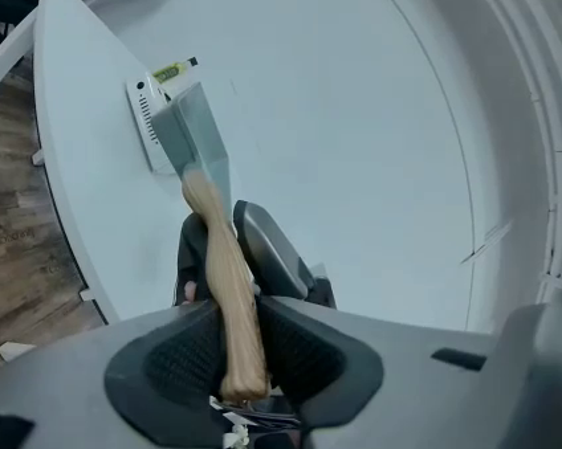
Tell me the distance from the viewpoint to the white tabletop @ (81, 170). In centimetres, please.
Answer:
18.8
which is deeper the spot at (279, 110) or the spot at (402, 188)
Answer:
spot at (402, 188)
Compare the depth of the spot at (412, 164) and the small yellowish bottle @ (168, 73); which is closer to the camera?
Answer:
small yellowish bottle @ (168, 73)
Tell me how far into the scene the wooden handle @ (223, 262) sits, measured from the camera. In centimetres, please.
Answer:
10.1
